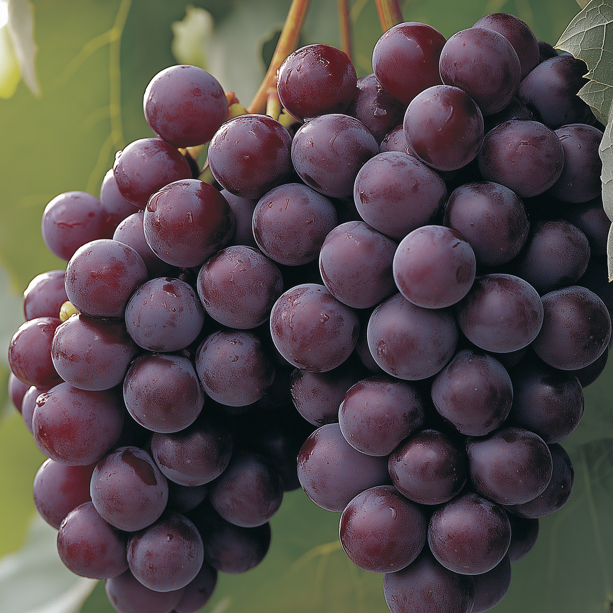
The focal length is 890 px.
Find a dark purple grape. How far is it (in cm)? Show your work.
Pixel: (398, 193)
Edge pixels: (354, 186), (443, 201)
Size in pixels = sqrt((443 - 354)^2 + (201 - 186)^2) = 90 px
True size: about 2.1 cm
Distance from the camera = focal length * true size / size in pixels = 890 * 2.1 / 90 = 20.8 cm
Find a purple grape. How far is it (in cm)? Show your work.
Pixel: (411, 338)
Edge pixels: (368, 327), (455, 350)
Size in pixels = sqrt((455 - 368)^2 + (350 - 327)^2) = 90 px
True size: about 2.1 cm
Distance from the camera = focal length * true size / size in pixels = 890 * 2.1 / 90 = 20.8 cm
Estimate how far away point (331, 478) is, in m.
0.219
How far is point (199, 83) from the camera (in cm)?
24.4
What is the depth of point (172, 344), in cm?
22.5
